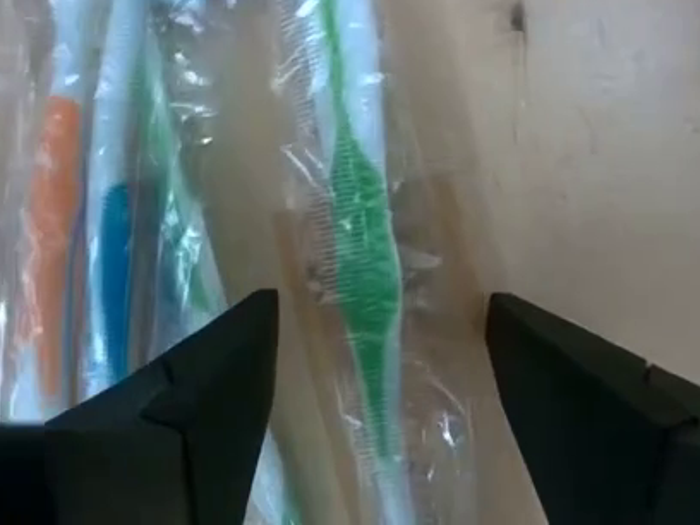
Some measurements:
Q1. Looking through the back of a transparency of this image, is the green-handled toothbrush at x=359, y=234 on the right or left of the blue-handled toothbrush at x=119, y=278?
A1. Left

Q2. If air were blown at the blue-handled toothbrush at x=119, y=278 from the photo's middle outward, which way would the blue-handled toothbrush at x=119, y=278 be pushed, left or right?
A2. Left

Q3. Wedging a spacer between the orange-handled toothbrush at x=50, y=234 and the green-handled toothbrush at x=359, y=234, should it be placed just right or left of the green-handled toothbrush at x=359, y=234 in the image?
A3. Left

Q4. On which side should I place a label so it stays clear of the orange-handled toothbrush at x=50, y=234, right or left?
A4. Right

